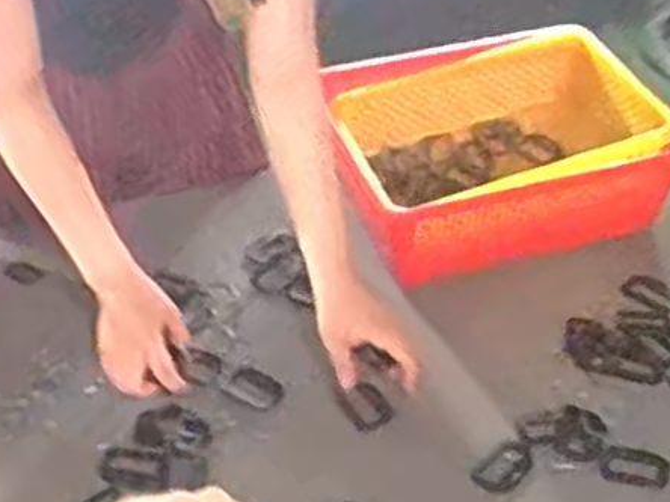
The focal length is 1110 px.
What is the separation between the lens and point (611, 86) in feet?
4.281

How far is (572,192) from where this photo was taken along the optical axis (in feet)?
3.814

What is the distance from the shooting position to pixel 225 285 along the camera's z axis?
1.256 m

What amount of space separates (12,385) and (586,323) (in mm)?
589

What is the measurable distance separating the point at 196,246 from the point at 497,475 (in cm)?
44.4

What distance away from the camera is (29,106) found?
3.454 ft

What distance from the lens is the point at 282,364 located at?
1.121 metres

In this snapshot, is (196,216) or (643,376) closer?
(643,376)

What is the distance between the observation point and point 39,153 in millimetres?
1072

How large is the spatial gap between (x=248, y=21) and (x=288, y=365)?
0.339 meters

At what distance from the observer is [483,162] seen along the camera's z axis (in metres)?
1.355

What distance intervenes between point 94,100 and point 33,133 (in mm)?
159

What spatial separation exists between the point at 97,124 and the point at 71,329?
0.743ft

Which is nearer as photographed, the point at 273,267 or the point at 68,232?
the point at 68,232

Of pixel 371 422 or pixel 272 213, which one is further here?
pixel 272 213

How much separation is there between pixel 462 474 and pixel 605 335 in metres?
0.229

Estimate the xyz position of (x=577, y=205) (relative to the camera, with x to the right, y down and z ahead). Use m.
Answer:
(0.255, -0.048, 1.170)

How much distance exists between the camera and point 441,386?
3.548 ft

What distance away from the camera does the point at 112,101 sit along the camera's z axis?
1.208 meters

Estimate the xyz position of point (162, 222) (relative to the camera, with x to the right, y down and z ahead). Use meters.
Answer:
(-0.195, -0.032, 1.264)

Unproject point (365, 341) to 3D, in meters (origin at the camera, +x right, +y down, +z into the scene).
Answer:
(0.030, 0.088, 1.078)
